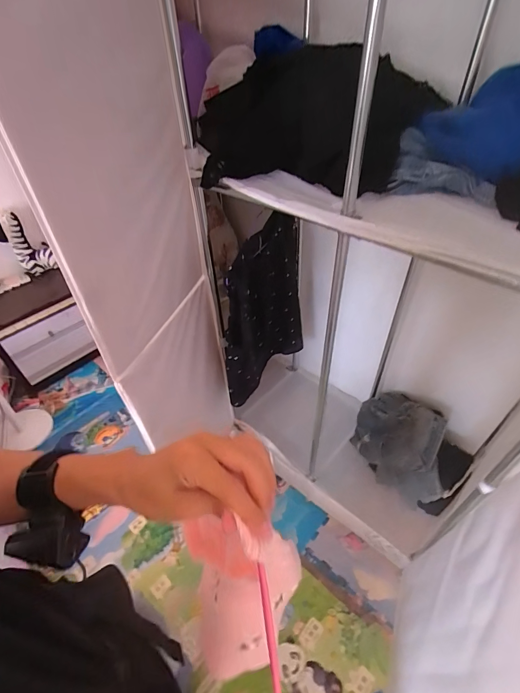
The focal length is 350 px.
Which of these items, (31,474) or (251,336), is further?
(251,336)

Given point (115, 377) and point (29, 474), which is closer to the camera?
point (29, 474)

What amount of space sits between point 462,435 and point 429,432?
117 millimetres

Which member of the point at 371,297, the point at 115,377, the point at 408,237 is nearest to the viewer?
the point at 408,237

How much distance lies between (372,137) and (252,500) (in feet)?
2.349

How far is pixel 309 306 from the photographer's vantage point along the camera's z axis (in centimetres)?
139.1

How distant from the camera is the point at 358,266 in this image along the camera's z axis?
3.795ft

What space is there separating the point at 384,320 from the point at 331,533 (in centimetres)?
81.4

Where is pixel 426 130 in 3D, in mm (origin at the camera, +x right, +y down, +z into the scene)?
(339, -440, 720)

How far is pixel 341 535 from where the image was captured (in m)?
1.266

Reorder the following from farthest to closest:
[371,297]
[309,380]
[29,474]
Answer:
[309,380]
[371,297]
[29,474]

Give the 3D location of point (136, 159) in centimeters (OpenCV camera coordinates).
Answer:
(-26.0, -39.6, 74.5)

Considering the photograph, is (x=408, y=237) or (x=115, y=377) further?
(x=115, y=377)

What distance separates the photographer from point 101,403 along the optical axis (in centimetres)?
173.0

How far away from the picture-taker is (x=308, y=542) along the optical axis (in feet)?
4.131

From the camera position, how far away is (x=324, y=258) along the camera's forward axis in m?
1.229

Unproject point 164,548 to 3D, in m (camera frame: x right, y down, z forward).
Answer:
(-0.348, 0.736, 1.267)

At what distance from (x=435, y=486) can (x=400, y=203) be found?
0.924 meters

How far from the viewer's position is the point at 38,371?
69.31 inches

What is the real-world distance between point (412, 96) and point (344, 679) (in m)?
1.472

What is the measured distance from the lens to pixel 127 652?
0.353 meters

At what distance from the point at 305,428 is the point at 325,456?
180 millimetres

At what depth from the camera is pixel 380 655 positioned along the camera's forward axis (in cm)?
102.7
